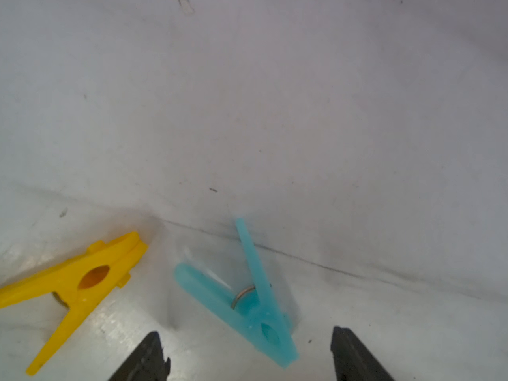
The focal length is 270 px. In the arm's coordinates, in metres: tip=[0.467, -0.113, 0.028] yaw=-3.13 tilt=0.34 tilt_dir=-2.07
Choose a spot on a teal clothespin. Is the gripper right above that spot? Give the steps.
Teal clothespin: at (254, 313)
Going straight down, the gripper lands at: (235, 324)
Error right in the picture ≈ 0.008 m
Error up in the picture ≈ 0.003 m
Picture right, in the arm's axes = (cos(yaw), sin(yaw)) = (cos(-3.13), sin(-3.13)) = (-1.000, -0.012)
Picture up, in the arm's axes = (-sin(yaw), cos(yaw)) = (0.012, -1.000)
Move = error right × picture right + error up × picture up = 0.008 × (-1.000, -0.012) + 0.003 × (0.012, -1.000) = (-0.008, -0.003) m
Goal = tip + move = (0.467, -0.113) + (-0.008, -0.003) = (0.459, -0.116) m
Length of the move = √((-0.008)² + (-0.003)²) = 0.009 m
Lined up (within 0.02 m)? 0.009 < 0.02, so yes
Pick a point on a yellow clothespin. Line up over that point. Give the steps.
Yellow clothespin: at (80, 284)
Going straight down, the gripper lands at: (235, 324)
Error right in the picture ≈ -0.053 m
Error up in the picture ≈ 0.021 m
Picture right, in the arm's axes = (cos(yaw), sin(yaw)) = (cos(-3.13), sin(-3.13)) = (-1.000, -0.012)
Picture up, in the arm's axes = (-sin(yaw), cos(yaw)) = (0.012, -1.000)
Move = error right × picture right + error up × picture up = -0.053 × (-1.000, -0.012) + 0.021 × (0.012, -1.000) = (0.053, -0.020) m
Goal = tip + move = (0.467, -0.113) + (0.053, -0.020) = (0.520, -0.133) m
Length of the move = √(0.053² + (-0.020)²) = 0.057 m
Lined up before moving (within 0.02 m)? 0.057 ≥ 0.02, so no
